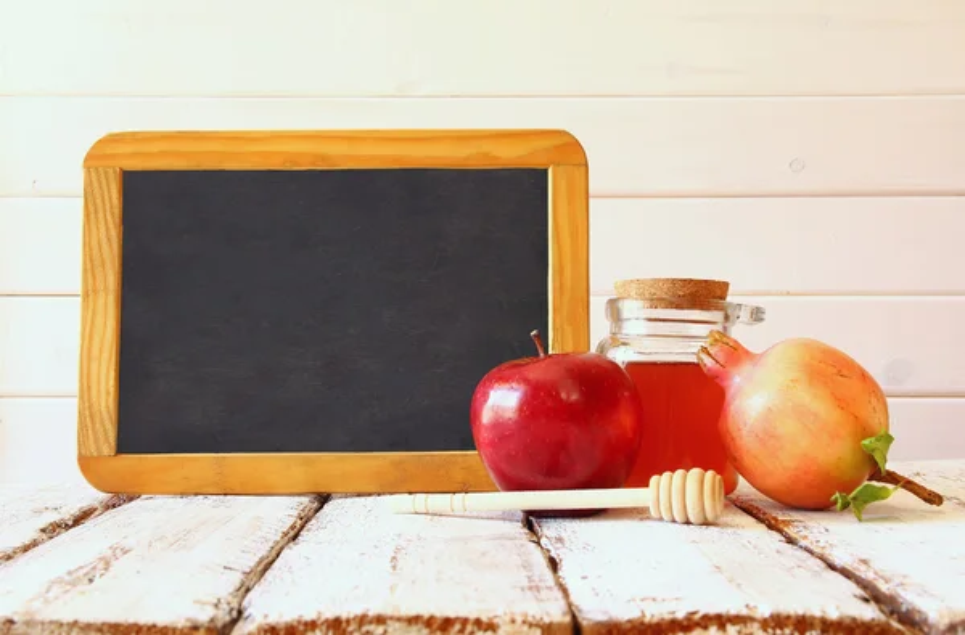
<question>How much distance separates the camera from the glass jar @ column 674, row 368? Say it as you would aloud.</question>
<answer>Six hundred seventy-six millimetres.</answer>
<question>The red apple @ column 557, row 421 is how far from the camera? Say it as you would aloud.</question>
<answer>Six hundred sixteen millimetres.</answer>
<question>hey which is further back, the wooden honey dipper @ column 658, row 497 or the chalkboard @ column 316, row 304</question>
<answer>The chalkboard.</answer>
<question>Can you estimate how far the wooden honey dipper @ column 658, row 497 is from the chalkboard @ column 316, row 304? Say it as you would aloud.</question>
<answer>Two hundred ten millimetres.</answer>
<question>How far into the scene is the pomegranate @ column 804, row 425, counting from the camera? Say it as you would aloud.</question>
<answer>Six hundred twelve millimetres.</answer>
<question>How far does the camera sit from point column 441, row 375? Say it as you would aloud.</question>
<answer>Six hundred ninety-seven millimetres.</answer>
